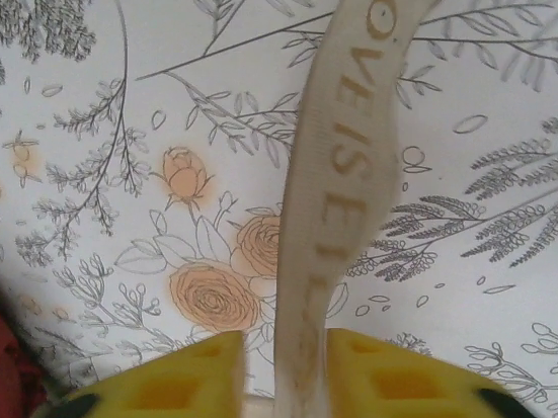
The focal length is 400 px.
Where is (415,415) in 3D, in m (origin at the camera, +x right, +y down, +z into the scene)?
(0.021, 0.031, 0.060)

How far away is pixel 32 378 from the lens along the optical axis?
0.210 metres

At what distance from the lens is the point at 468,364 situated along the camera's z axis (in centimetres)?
14.5

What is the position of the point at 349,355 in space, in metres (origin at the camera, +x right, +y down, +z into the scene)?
(0.014, 0.028, 0.077)

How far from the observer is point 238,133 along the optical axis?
12.1 cm

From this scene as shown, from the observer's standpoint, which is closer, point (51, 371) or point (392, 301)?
point (392, 301)

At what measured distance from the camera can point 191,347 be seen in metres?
0.082

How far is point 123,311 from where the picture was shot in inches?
7.20

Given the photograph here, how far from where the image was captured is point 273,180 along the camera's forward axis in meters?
0.126

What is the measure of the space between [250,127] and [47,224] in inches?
4.14

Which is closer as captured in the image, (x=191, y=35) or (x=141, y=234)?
(x=191, y=35)

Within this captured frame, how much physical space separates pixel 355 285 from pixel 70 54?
0.395 ft

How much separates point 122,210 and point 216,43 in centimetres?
7.5

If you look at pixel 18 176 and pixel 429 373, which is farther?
pixel 18 176

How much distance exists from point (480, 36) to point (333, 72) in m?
0.035

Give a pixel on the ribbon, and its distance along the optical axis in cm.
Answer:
[344, 158], 10.1 cm

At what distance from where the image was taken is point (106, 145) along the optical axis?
0.136m

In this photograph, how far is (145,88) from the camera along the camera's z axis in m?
0.121

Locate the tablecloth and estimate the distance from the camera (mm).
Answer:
[77,107], 131 mm
